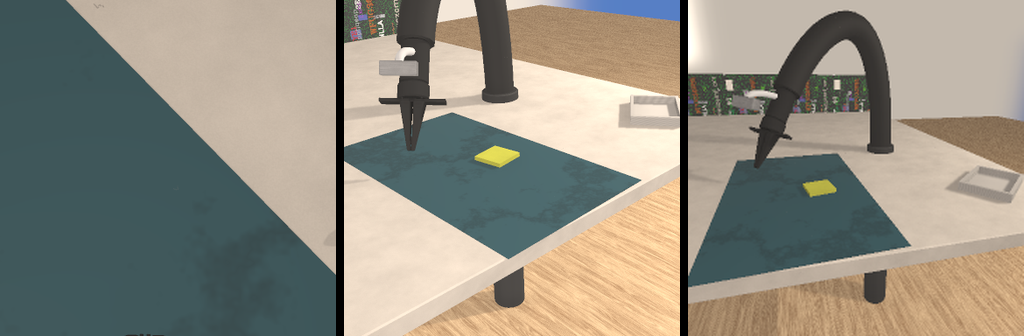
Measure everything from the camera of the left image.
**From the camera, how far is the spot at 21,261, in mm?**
Roughly 164 mm from the viewpoint.

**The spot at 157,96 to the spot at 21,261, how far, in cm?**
I get 8.6 cm.

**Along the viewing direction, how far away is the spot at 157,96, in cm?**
It's about 18.8 cm away.

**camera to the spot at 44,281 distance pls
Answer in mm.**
That's 162 mm.

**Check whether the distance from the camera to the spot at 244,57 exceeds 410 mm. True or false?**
False

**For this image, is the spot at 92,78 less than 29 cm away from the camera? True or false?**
True

